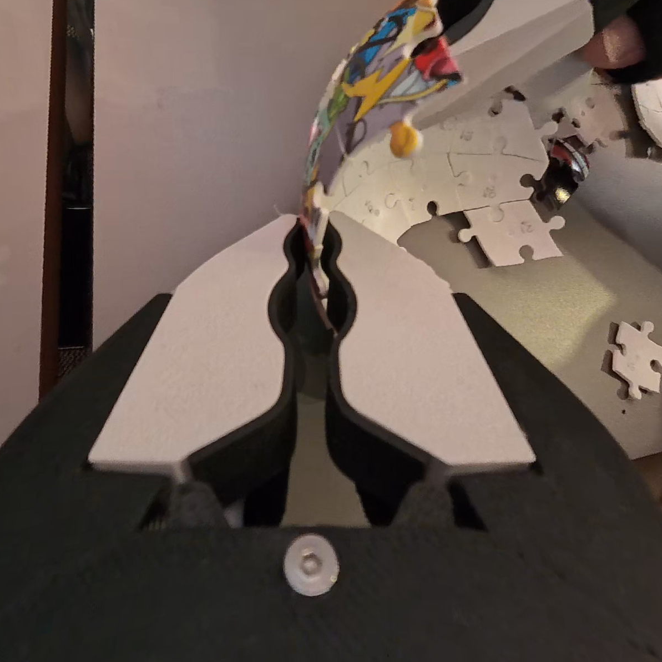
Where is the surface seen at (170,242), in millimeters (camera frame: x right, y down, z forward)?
(-54, -31, 144)

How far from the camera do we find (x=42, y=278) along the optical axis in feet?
0.457

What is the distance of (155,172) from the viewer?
0.143m

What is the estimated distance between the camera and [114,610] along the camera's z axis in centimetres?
5.1

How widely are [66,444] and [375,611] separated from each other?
0.047m

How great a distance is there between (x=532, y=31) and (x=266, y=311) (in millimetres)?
112

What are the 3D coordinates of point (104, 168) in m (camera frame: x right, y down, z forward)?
(-0.074, -0.054, 0.136)

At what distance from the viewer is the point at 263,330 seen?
0.281 ft

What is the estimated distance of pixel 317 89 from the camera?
167mm

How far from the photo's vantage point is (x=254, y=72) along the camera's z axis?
15.7cm

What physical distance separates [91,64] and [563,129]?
21.5cm

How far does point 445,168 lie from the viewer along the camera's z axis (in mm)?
176

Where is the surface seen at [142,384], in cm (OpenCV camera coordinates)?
(-3.2, 0.8, 7.6)

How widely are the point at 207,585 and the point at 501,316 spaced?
0.557 ft

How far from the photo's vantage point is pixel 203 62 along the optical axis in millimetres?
150

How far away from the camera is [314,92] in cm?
16.7
